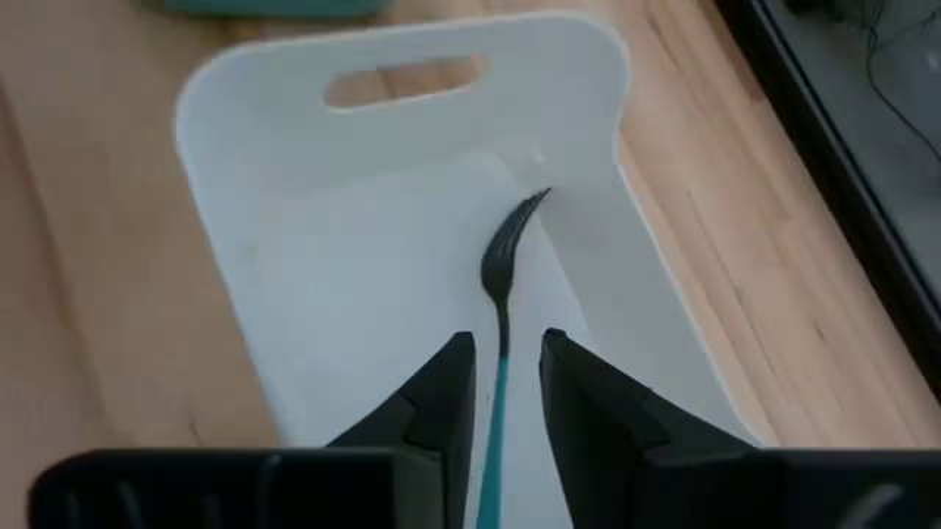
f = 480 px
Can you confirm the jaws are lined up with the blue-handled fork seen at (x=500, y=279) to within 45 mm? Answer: Yes
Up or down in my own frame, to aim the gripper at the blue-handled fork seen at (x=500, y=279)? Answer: Down
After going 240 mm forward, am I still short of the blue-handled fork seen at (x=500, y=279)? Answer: No
